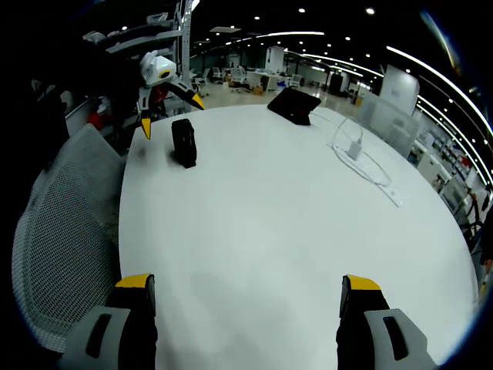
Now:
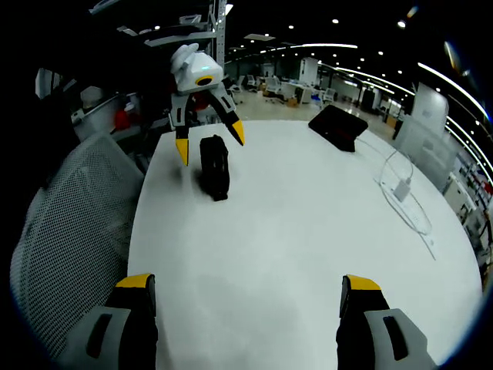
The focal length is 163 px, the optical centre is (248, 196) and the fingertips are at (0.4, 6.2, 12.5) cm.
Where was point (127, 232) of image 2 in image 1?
[114, 219]
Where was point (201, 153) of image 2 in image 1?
[172, 133]
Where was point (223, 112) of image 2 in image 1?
[182, 93]
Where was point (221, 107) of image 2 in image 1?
[179, 89]
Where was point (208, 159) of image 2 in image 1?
[179, 136]
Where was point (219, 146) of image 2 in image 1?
[186, 125]
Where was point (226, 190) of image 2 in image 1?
[194, 158]
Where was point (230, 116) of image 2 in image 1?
[189, 94]
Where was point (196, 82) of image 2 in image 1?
[159, 76]
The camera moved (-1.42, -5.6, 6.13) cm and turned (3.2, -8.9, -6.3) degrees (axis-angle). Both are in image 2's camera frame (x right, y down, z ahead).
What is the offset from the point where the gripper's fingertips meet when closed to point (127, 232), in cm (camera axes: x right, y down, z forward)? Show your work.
Match in image 1: (114, 219)
Lens distortion: too large to triangulate
Estimated depth: about 22.8 cm
Right of the camera: about -21.5 cm
Down from the camera: about 6.5 cm
Offset = (right, down, depth) - fingertips = (-21.5, 6.5, 22.8) - (0.4, 6.2, 12.5) = (-21.9, 0.3, 10.3) cm
Between the fingers? no
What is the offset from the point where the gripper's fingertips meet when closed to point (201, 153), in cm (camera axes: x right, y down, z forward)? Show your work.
Match in image 1: (172, 133)
Lens distortion: too large to triangulate
Estimated depth: about 26.7 cm
Right of the camera: about -8.1 cm
Down from the camera: about -7.4 cm
Offset = (right, down, depth) - fingertips = (-8.1, -7.4, 26.7) - (0.4, 6.2, 12.5) = (-8.5, -13.6, 14.2) cm
Between the fingers? no
